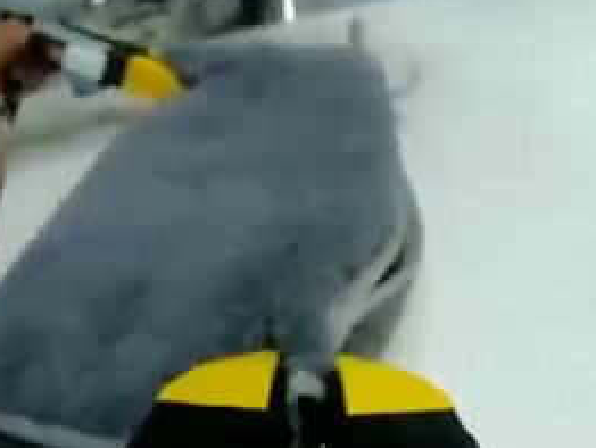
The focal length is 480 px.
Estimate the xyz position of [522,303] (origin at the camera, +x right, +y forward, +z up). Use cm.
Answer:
(9.0, 18.1, -3.5)

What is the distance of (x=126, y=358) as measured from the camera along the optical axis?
133 millimetres

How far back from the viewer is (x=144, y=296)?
15.2 cm

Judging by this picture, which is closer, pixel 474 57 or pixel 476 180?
pixel 476 180

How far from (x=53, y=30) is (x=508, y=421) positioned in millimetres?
383

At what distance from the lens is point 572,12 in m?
0.566

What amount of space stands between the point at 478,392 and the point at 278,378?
3.39 inches

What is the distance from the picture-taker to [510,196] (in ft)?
0.793

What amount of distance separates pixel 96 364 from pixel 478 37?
0.519 meters

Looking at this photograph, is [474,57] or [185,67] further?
[474,57]

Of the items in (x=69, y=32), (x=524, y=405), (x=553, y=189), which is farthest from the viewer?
(x=69, y=32)

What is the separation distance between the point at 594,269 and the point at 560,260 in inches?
0.67

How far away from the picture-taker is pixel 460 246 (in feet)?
0.713

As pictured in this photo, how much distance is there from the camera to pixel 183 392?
92 millimetres

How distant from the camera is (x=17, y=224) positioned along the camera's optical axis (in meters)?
0.286

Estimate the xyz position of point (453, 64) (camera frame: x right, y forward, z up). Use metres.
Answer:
(0.151, 0.427, 0.148)

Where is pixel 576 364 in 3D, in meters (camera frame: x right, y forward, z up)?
(0.099, 0.150, -0.055)

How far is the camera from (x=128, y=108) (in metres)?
0.444

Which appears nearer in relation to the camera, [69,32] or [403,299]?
[403,299]

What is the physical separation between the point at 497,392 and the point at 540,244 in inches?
3.41

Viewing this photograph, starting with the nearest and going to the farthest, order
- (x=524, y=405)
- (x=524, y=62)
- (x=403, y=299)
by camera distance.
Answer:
(x=524, y=405), (x=403, y=299), (x=524, y=62)

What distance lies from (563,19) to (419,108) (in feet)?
1.231

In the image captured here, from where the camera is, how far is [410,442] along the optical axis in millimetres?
78
